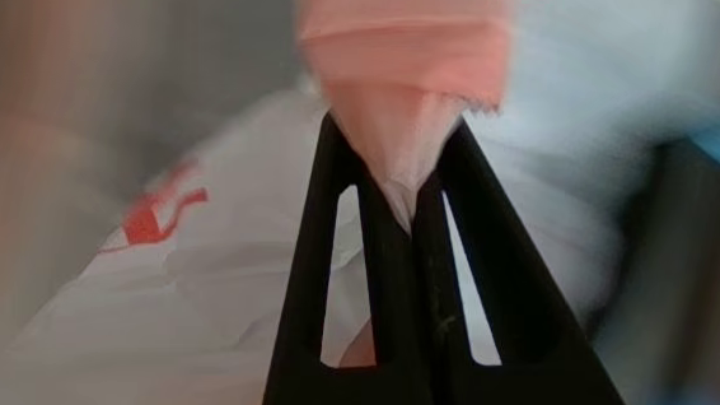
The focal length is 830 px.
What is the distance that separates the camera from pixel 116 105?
50.0cm

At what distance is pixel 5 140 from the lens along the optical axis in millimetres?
459

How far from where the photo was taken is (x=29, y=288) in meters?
0.51

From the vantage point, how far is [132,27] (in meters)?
0.48

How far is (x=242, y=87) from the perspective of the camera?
56.1cm

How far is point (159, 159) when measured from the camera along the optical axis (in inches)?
21.21
